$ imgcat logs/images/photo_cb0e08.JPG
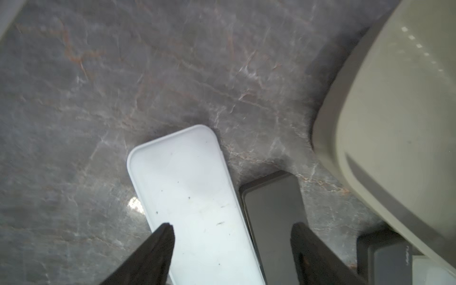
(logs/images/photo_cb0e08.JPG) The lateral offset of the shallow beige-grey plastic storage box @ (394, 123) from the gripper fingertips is twenty-five centimetres right.
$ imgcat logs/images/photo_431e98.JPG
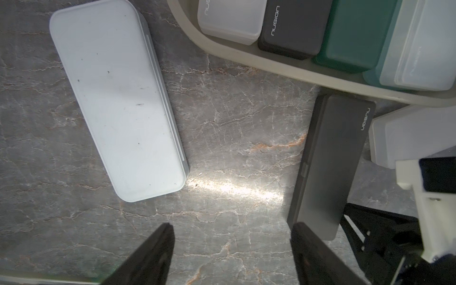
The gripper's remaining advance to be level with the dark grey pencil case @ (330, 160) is twelve centimetres.
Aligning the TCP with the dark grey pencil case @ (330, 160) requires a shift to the right.
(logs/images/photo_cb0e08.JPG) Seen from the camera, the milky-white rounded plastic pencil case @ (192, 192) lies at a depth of seventeen centimetres.
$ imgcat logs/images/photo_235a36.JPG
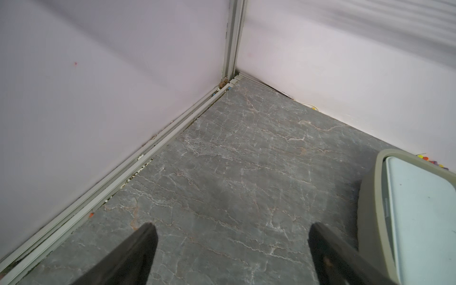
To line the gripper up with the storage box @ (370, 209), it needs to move nineteen centimetres right.
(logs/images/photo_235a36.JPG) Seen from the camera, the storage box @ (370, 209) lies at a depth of twenty-one centimetres.
